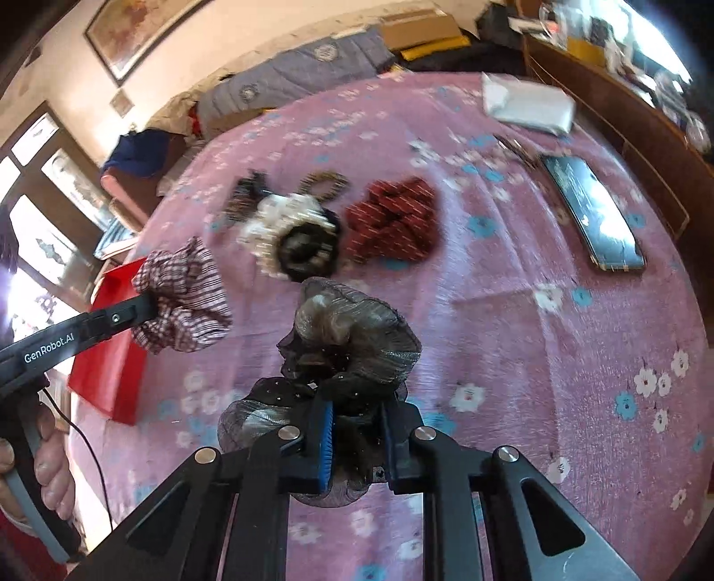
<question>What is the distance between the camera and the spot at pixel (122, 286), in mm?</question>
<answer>Roughly 377 mm.</answer>
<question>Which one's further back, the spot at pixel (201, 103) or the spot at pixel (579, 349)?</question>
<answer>The spot at pixel (201, 103).</answer>
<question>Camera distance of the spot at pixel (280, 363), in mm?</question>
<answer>Roughly 210 mm.</answer>
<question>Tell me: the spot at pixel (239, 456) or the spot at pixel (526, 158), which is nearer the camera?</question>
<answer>The spot at pixel (239, 456).</answer>
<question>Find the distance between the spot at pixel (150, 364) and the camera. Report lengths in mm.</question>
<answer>Roughly 262 mm.</answer>
